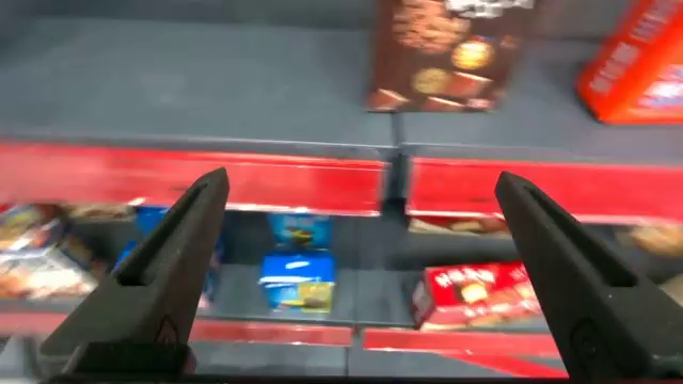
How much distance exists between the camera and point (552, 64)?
280 millimetres

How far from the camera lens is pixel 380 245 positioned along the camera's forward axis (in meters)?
0.653

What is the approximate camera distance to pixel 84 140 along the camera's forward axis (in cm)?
21.9

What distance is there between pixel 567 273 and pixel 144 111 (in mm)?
251

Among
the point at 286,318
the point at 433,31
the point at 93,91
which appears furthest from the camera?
the point at 286,318

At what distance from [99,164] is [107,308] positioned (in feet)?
0.626

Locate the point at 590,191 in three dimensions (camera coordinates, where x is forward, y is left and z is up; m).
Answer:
(0.227, -0.164, 0.000)

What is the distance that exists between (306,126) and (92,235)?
1.913 ft

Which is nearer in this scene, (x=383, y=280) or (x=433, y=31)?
(x=433, y=31)

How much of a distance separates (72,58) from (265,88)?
15.6 cm

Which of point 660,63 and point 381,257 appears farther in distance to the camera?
point 381,257

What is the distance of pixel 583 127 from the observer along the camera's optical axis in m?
0.234

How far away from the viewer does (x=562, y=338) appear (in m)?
0.087

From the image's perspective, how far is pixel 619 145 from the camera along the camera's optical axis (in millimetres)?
224

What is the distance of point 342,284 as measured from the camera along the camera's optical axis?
61.0 cm

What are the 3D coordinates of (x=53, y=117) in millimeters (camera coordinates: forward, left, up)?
(228, 188, 48)

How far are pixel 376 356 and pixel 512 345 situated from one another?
239mm

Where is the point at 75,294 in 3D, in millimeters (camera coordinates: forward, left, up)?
(536, 410, -161)

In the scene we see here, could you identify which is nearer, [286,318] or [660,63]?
[660,63]

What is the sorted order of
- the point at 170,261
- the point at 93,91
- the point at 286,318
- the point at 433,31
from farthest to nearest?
the point at 286,318 → the point at 93,91 → the point at 433,31 → the point at 170,261

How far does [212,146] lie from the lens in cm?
22.1

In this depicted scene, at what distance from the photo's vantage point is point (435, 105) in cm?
23.0
